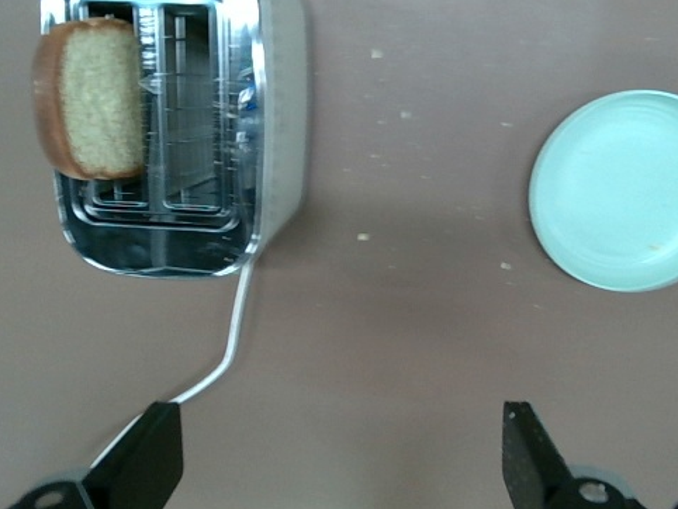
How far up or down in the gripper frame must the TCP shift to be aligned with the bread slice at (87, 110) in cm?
You need 10.8 cm up.
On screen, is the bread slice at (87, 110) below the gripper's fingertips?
No.
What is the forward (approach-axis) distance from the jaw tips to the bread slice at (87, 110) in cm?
About 18.9 cm, forward only.
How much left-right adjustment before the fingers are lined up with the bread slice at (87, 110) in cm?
I'd say 17.5 cm left.
